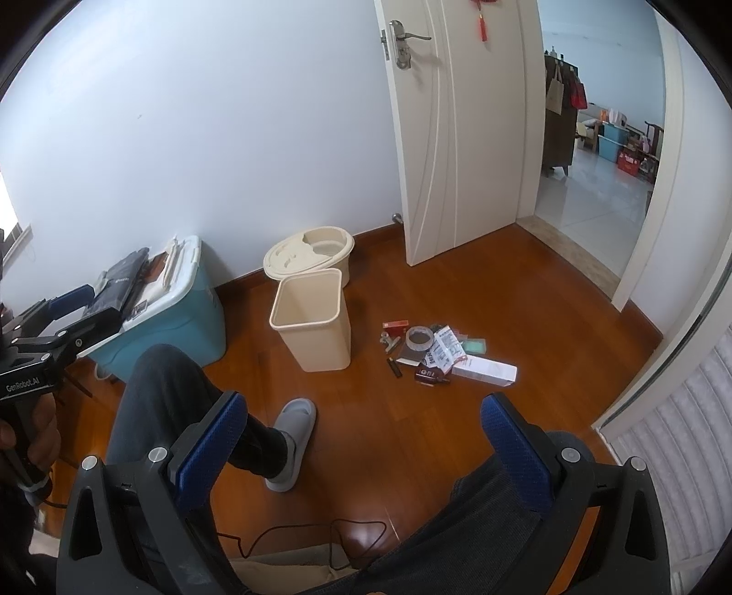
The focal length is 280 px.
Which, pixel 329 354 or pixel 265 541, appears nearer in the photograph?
pixel 265 541

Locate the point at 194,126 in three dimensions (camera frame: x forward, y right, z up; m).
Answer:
(0.750, -0.641, 0.708)

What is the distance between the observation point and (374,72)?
2.792ft

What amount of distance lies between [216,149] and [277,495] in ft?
3.988

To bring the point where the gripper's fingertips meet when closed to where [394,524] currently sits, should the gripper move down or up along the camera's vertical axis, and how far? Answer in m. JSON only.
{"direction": "down", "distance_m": 0.502}

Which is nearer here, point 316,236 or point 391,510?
point 391,510

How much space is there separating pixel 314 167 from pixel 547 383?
121.5cm

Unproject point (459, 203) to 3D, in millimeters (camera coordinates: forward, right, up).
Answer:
(1155, 434, 495)

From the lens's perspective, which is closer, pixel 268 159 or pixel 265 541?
pixel 265 541

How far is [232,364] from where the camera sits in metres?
1.004

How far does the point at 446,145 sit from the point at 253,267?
1.023 meters

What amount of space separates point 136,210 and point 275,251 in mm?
672

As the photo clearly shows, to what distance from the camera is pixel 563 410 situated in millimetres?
686

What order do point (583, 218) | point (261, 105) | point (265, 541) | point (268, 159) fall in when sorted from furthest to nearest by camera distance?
point (583, 218), point (268, 159), point (261, 105), point (265, 541)

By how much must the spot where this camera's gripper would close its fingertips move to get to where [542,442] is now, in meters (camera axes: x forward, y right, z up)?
(-0.056, 0.059, -0.007)

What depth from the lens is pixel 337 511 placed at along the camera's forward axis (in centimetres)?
60.8

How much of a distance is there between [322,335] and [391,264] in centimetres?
64.5

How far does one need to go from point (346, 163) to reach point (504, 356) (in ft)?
3.299

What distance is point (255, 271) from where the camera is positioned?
1281 mm

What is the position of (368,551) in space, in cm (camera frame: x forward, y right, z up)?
(51.8, 1.3, -60.1)

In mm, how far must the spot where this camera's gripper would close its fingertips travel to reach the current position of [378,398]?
748

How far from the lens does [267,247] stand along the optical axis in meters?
1.235

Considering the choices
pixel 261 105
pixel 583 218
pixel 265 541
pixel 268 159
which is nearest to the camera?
pixel 265 541

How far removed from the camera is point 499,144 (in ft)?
3.397

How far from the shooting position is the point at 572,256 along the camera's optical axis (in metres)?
1.167

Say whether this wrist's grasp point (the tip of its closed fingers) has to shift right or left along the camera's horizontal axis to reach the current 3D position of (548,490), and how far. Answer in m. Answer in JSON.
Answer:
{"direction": "right", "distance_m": 0.053}

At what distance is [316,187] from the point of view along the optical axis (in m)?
1.133
